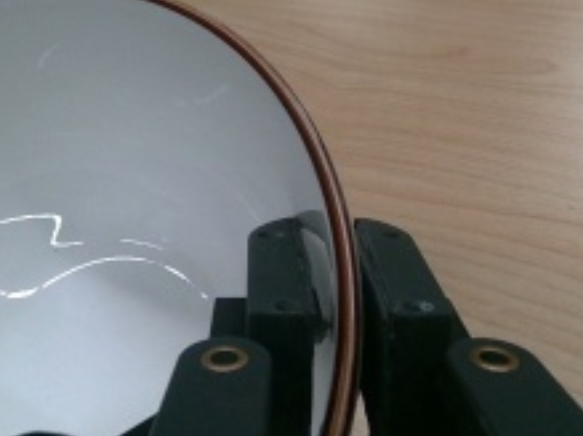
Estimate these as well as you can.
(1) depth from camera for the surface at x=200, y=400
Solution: 61 mm
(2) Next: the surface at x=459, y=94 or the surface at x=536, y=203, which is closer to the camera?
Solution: The surface at x=536, y=203
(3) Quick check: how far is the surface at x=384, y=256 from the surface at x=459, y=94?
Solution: 205 mm
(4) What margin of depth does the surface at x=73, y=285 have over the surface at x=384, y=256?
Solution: 85 mm
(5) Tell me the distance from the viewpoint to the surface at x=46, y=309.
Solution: 172 mm
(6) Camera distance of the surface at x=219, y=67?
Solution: 118 mm
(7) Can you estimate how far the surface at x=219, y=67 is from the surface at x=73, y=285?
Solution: 91 mm
